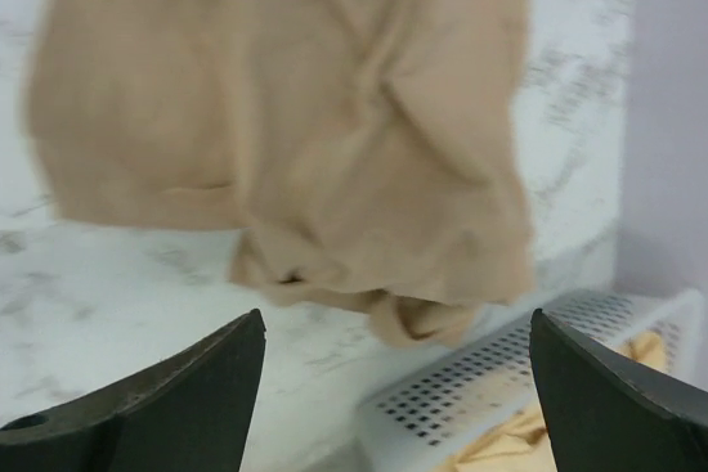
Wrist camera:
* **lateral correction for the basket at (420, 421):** 1.5 centimetres right.
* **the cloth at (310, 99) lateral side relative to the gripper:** Left.
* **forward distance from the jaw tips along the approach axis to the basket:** 5.8 centimetres.
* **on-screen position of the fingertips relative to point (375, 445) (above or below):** Above.
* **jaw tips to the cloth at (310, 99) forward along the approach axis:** 18.5 centimetres.
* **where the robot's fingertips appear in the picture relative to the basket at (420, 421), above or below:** Above.
